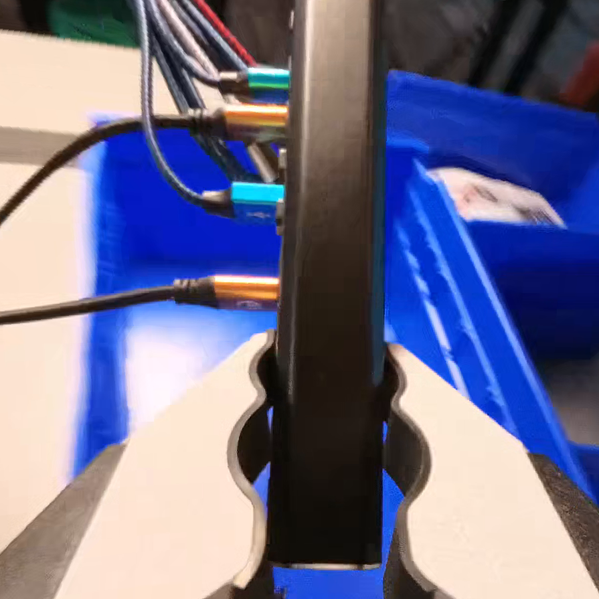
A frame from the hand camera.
- the long black USB hub @ (x=336, y=133) vs the surface at (x=483, y=100) nearer: the long black USB hub @ (x=336, y=133)
- closest to lens, the surface at (x=569, y=523) or the surface at (x=90, y=189): the surface at (x=569, y=523)
- spatial distance the surface at (x=4, y=320) to the surface at (x=502, y=260): 13.6 inches
- line length the long black USB hub @ (x=336, y=133) to the surface at (x=90, y=189): 7.6 inches
- the surface at (x=13, y=158) rearward offset from the surface at (x=4, y=320): 9.9 inches
